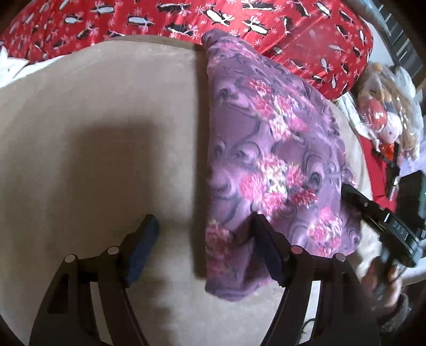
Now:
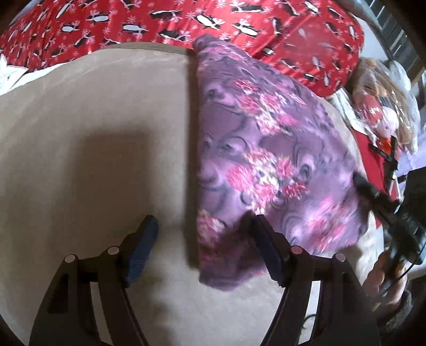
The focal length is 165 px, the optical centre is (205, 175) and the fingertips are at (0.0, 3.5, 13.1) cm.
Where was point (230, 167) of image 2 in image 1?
[243, 175]
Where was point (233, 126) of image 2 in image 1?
[248, 131]
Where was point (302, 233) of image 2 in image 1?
[307, 242]
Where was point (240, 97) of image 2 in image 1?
[254, 99]
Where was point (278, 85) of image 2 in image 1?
[289, 86]
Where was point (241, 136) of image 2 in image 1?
[255, 141]
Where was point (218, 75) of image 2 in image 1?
[230, 73]
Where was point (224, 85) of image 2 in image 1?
[237, 84]
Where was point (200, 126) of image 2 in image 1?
[211, 128]
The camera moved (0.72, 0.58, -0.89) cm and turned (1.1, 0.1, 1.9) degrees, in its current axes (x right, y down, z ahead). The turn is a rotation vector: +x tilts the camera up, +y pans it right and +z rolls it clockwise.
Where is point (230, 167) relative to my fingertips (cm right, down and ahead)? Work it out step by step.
Same point in image 1: (243, 175)
Lens distortion: small
Without the rotation = (243, 175) rotated by (-1.1, -0.1, -1.9) degrees = (243, 177)
Disparity in x = 243 - 230 = 13 px
Pixels from centre = 243 - 205 = 38 px
Depth = (focal length * move right - pixels from centre * move ahead) / disparity = (165 * 0.72 - 38 * (-0.89)) / 13 = (118.8 - (-33.82)) / 13 = 152.62 / 13 = 11.7 cm
Right of the camera = (x - centre x) * depth / focal length = (230 - 205) * 11.7 / 165 = 1.8 cm
Down from the camera = (y - centre y) * depth / focal length = (167 - 175) * 11.7 / 165 = -0.6 cm
Offset = (right, down, depth) - fingertips = (1.8, -0.6, 11.7) - (0.0, 3.5, 13.1) = (1.8, -4.1, -1.4) cm
Between the fingers? no
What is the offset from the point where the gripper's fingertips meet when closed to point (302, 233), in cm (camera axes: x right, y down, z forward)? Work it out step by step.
Same point in image 1: (307, 242)
Lens distortion: too large to triangulate
Depth by eye: about 12.1 cm
Right of the camera: about 8.6 cm
Down from the camera: about 5.1 cm
Offset = (right, down, depth) - fingertips = (8.6, 5.1, 12.1) - (0.0, 3.5, 13.1) = (8.6, 1.6, -1.0) cm
Between the fingers? no
